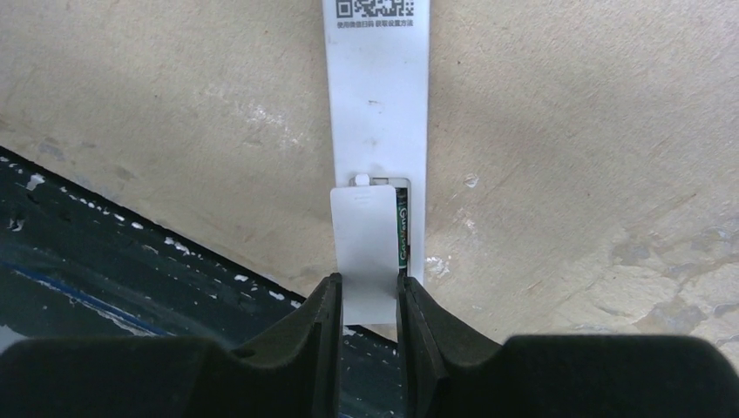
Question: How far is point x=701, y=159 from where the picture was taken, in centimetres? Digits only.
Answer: 14.9

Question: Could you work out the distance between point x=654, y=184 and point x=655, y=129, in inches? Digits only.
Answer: 0.9

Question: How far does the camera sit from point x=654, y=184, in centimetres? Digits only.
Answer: 15.5

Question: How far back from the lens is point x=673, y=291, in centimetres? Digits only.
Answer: 17.4

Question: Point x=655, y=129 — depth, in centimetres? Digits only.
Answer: 14.7

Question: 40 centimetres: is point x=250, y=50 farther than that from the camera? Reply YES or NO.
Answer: NO

